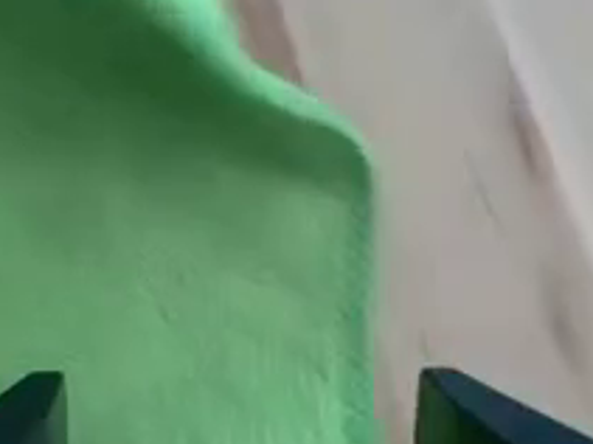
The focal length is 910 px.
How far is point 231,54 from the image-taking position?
0.174m

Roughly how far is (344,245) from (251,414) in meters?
0.036

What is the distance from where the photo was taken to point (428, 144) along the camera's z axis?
18.3cm

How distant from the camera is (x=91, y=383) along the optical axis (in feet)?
0.476

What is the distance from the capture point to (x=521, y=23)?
0.202 meters

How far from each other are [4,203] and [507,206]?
94mm

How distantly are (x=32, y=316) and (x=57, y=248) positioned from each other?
0.013 meters

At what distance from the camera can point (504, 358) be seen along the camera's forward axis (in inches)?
6.62

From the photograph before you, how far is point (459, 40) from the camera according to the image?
19.6 centimetres

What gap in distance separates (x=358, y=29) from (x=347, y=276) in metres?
0.055

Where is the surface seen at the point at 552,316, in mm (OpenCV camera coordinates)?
(45, 17, 174)

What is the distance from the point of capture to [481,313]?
0.560ft

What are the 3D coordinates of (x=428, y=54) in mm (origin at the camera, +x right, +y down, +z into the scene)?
(26, -34, 192)

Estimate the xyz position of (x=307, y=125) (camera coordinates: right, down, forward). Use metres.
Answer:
(0.001, -0.018, 0.175)

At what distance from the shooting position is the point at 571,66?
0.657 ft

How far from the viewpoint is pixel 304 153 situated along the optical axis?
173 mm

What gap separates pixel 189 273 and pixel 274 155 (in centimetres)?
2.9
